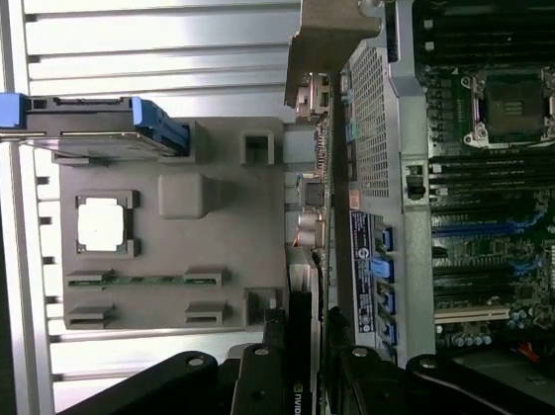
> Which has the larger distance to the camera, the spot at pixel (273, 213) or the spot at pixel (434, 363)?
the spot at pixel (273, 213)
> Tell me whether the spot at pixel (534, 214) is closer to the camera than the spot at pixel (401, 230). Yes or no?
no
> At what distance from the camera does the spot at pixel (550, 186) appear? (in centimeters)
~37.2 cm
